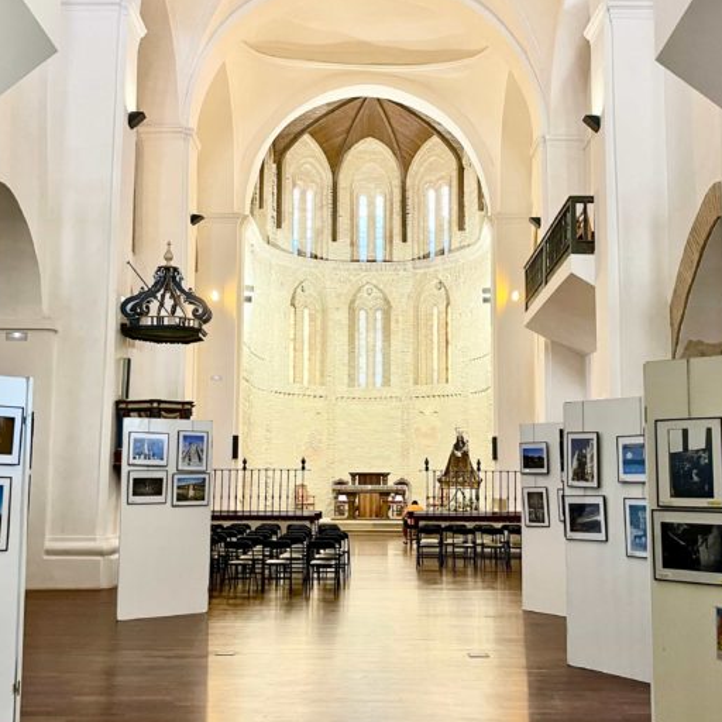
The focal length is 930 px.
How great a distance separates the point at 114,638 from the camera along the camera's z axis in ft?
25.8

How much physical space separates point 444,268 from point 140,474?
22621 millimetres

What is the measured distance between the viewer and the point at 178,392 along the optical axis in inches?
601

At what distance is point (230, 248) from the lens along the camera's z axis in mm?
21123

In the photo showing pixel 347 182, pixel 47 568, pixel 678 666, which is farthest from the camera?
pixel 347 182

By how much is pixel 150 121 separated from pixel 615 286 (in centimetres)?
901

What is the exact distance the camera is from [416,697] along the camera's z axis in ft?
19.4

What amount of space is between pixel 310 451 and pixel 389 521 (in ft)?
19.0

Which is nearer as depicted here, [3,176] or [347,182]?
[3,176]

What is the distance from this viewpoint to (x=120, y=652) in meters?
7.29

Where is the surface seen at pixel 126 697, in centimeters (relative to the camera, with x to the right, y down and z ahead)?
(-148, 212, 584)

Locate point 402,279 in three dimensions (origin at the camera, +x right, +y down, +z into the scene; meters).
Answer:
(1.41, -2.75, 31.83)

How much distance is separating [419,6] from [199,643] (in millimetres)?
16101

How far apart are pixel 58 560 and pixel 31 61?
19.3 feet

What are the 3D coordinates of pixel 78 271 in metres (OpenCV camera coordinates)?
(-3.45, -1.09, 11.41)

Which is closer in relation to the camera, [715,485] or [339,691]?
[715,485]

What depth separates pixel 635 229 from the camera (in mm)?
10767

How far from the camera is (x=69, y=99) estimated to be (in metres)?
11.7

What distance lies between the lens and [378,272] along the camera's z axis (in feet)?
105

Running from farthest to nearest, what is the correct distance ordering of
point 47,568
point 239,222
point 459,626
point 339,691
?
point 239,222 > point 47,568 > point 459,626 > point 339,691

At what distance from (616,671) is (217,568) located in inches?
292

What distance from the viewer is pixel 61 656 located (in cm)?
707
